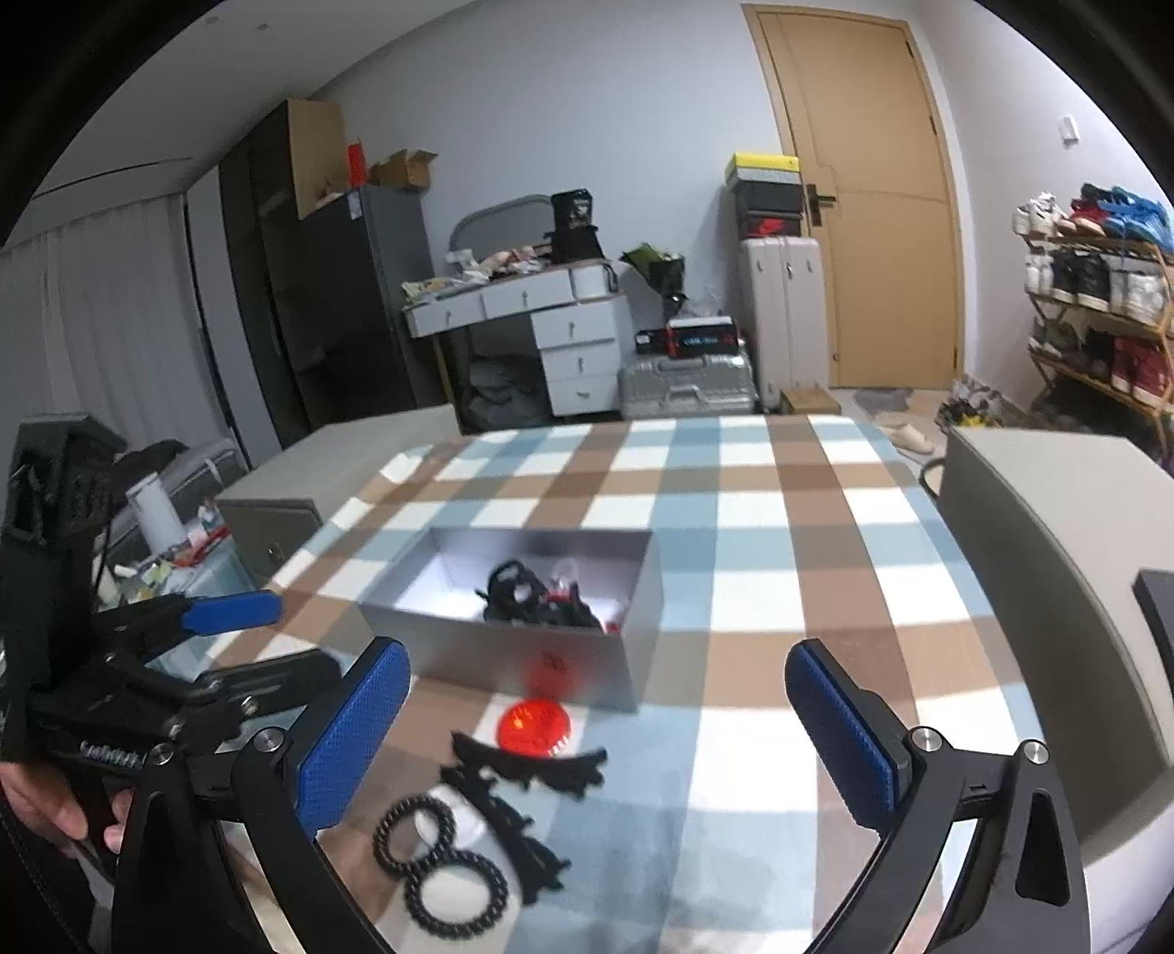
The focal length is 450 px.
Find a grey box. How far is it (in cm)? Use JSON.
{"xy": [617, 561], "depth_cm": 30.2}
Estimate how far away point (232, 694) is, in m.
0.093
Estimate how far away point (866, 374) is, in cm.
191.9
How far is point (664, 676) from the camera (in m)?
0.257
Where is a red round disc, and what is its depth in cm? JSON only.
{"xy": [536, 726], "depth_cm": 23.0}
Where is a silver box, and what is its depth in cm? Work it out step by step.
Location: (658, 385)
Opposite edges: (621, 388), (753, 381)
Size in the image = sqrt((753 - 621)^2 + (388 - 381)^2) = 132 px
Actual size: about 45.9 cm
Distance from the camera = focal length * actual size / size in the image = 450 * 45.9 / 132 = 156.5 cm
